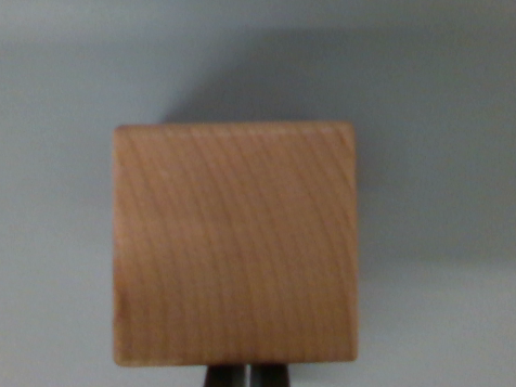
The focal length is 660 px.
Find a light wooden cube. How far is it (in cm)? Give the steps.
Location: (234, 244)
Edge pixels: (113, 246), (357, 242)
Size in pixels = sqrt((357 - 113)**2 + (246 - 242)**2) = 244 px
Real size ~ 4.3 cm
Distance from the camera = focal length * real size / size in pixels = 660 * 4.3 / 244 = 11.6 cm
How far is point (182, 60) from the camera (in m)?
0.16
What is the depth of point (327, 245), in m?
0.12
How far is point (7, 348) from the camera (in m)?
0.16
